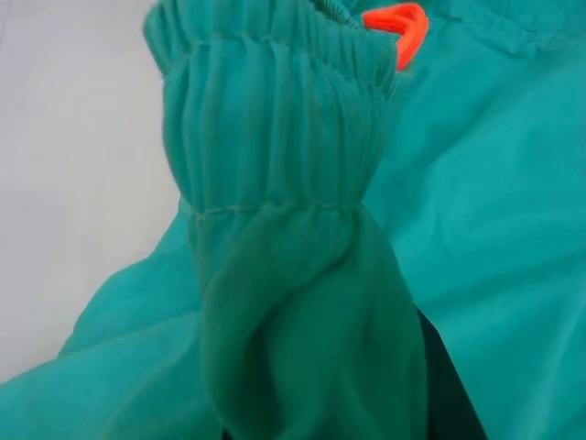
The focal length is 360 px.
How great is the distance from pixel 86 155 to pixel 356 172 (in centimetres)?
20.3

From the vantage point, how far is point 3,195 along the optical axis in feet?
0.713

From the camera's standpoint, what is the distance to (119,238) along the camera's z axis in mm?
197

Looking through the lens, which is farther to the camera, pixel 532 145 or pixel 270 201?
pixel 532 145

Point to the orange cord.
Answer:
(401, 27)

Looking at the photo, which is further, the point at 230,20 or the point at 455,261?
the point at 455,261

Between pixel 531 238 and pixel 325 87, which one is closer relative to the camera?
pixel 325 87

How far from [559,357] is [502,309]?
0.022 metres

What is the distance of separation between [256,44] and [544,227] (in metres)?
0.126

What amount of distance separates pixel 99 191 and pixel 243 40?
0.584 ft

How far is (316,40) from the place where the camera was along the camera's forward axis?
0.224ft

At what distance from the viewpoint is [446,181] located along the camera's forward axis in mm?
137

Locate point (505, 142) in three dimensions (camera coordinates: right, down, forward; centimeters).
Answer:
(8.4, -3.2, 14.2)

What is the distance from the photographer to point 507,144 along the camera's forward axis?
142mm

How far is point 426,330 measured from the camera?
2.60 inches

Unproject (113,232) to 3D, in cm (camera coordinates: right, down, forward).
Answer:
(-10.0, 0.6, 19.9)

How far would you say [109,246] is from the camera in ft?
0.647

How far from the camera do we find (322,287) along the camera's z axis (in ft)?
0.203
